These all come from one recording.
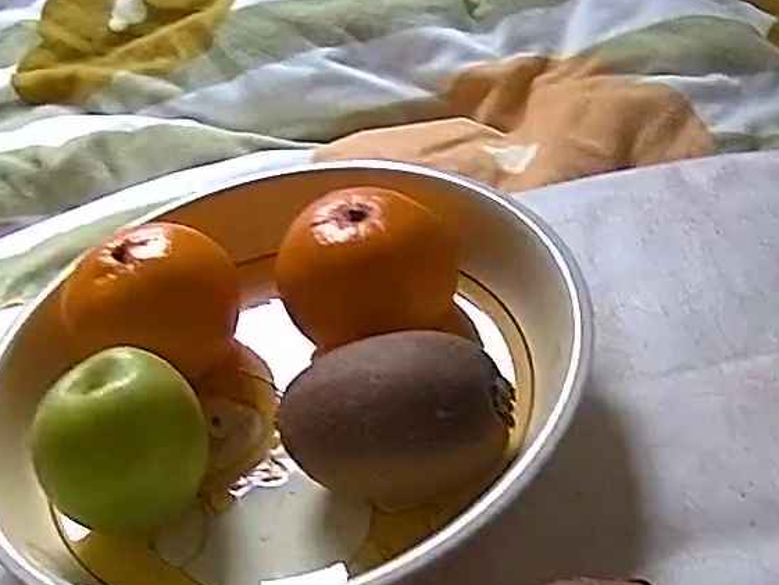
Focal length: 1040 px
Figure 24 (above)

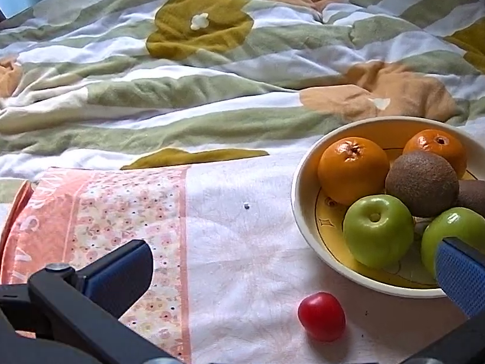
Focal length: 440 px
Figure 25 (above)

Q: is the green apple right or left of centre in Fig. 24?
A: Left.
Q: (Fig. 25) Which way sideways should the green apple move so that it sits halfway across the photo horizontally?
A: Left.
